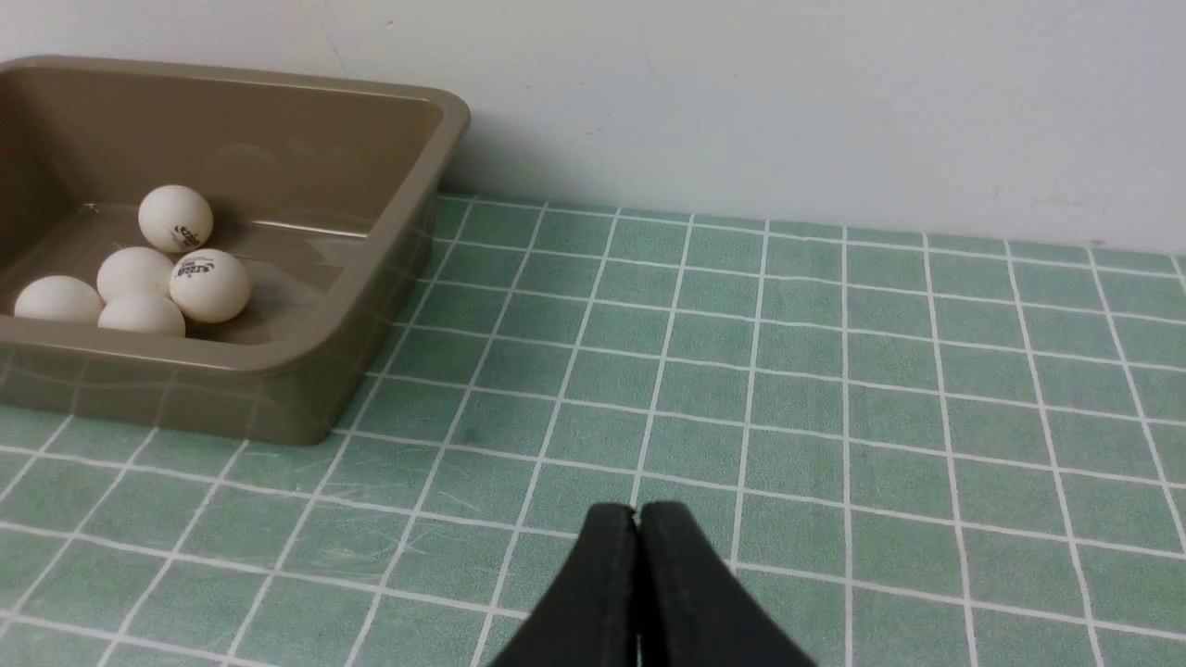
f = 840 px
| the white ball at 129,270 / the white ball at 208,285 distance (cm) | 4.2 |
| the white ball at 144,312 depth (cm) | 43.3 |
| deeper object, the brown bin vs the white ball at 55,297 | brown bin |
